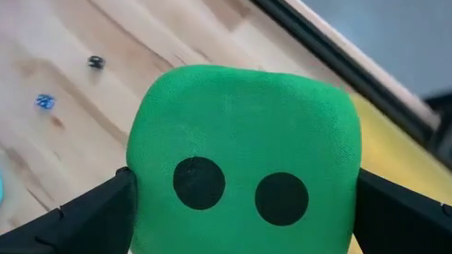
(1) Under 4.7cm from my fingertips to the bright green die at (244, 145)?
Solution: yes
